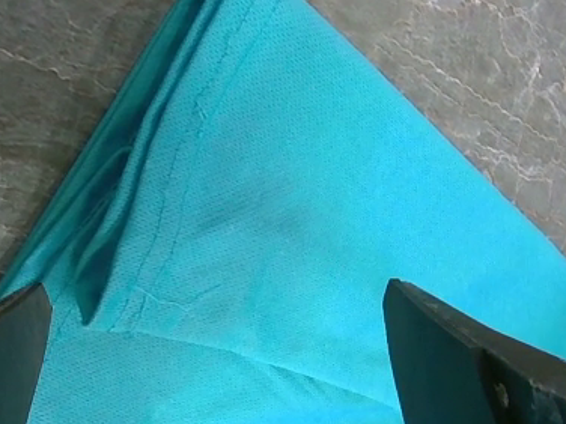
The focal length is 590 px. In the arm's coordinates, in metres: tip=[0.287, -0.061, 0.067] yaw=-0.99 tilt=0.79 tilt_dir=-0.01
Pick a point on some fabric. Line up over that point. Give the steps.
Fabric: pixel (228, 230)
Spot straight below the gripper: (159, 262)
Offset right in the picture: about 0.026 m
Offset up in the picture: about 0.005 m
Picture right, in the arm's axes = (cos(yaw), sin(yaw)) = (cos(-0.99), sin(-0.99)) = (0.549, -0.836)
Picture up, in the arm's axes = (-sin(yaw), cos(yaw)) = (0.836, 0.549)
Move = offset right * picture right + offset up * picture up = 0.026 * (0.549, -0.836) + 0.005 * (0.836, 0.549) = (0.018, -0.019) m
New position = tip + move = (0.287, -0.061) + (0.018, -0.019) = (0.305, -0.080) m
Distance to move = sqrt(0.018^2 + (-0.019)^2) = 0.026 m
Lined up to begin with (within 0.02 m)? 0.026 >= 0.02, so no
